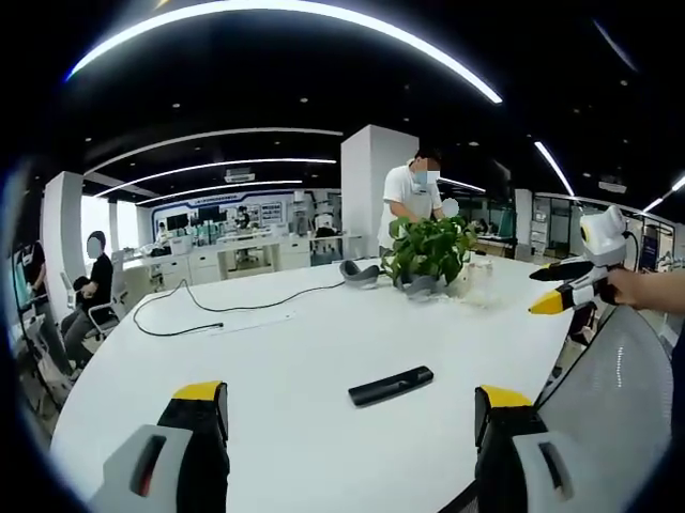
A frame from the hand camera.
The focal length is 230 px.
The depth of the spot at (516,369) is 34 centimeters.
In the real scene, the spot at (478,143) and the spot at (167,347) are separated by 470 centimeters, point to point.
The spot at (452,408) appears at a camera distance of 28 centimeters.
The distance from the camera to the spot at (478,143) comes out to 316 centimeters.
Of the two, the spot at (532,200) and the spot at (319,444), the one nearest the camera is the spot at (319,444).
The distance from the camera to the spot at (167,347) is 42 centimeters.
The segment joining the spot at (319,444) and the spot at (452,408) has a length of 20 centimeters.
From the lens, the spot at (250,432) is about 24 centimeters away.
